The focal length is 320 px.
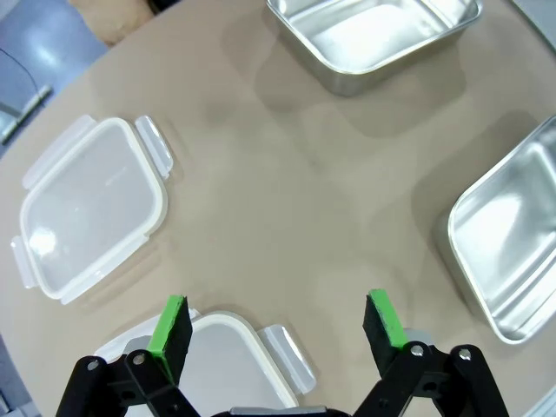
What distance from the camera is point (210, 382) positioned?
0.247m

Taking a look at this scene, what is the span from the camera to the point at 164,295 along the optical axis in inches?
10.23

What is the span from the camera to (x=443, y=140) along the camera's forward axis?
0.816ft

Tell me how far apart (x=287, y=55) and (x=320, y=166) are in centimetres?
11.5

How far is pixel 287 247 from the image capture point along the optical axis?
253 mm

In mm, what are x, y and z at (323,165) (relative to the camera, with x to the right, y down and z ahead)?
(38, -40, 258)

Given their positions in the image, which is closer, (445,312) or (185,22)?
(445,312)

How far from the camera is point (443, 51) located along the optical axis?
0.258 meters

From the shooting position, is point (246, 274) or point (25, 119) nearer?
point (246, 274)

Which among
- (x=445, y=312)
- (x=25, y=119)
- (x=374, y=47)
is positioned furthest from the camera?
(x=25, y=119)

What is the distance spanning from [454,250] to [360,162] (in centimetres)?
10.8

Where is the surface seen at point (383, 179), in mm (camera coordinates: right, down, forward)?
(88, -28, 251)

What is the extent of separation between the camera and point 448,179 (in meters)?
0.245

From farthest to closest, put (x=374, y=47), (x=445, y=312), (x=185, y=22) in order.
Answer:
(x=185, y=22)
(x=374, y=47)
(x=445, y=312)

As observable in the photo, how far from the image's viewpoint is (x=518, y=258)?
22.6cm

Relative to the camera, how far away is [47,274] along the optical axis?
0.887 feet

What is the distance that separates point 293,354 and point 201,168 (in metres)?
0.177

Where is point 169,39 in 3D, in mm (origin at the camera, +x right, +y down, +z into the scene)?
(-116, -187, 290)

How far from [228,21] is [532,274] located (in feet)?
1.280

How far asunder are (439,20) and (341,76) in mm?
164

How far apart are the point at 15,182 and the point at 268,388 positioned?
0.378 metres

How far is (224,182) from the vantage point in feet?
0.869

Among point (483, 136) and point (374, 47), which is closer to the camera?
point (483, 136)
